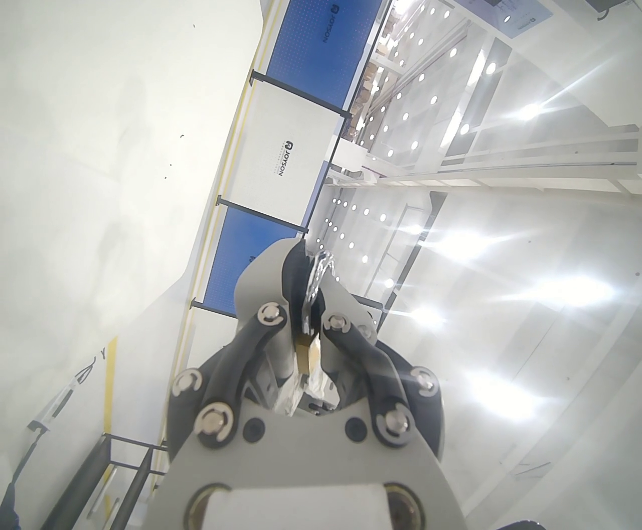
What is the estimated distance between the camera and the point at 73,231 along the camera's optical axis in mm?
204

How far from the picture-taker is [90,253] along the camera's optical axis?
0.782 feet

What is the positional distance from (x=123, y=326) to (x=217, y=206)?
2.886 meters

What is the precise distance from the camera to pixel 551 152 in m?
3.433

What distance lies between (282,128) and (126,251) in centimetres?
288.3

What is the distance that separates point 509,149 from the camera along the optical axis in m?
4.129

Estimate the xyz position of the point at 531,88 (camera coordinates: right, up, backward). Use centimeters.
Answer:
(389.3, 313.1, -384.7)

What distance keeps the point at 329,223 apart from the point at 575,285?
745.4 cm

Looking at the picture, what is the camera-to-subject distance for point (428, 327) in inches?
197.96

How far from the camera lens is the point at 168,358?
3093mm

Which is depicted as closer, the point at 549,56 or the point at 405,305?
the point at 549,56

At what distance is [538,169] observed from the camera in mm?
3518

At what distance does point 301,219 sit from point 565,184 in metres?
3.977

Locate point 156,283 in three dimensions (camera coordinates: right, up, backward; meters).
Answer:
(-0.308, -0.037, -0.465)

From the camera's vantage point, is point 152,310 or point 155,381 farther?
point 155,381

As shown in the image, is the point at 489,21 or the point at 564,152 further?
the point at 564,152

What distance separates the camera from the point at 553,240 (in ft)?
10.889
